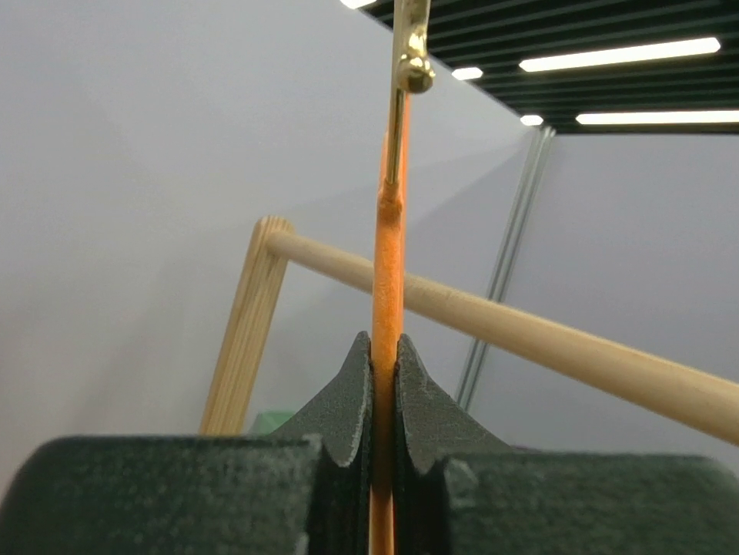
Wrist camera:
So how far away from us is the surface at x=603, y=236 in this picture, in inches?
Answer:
36.4 in
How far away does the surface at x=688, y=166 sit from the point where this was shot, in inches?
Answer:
32.8 in
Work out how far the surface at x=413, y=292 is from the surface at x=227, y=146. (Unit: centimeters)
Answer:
44.1 cm
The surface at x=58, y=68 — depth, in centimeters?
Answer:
55.0 cm
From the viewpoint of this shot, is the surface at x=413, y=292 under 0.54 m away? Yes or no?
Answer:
Yes
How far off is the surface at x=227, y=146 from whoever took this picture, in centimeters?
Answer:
67.1 cm
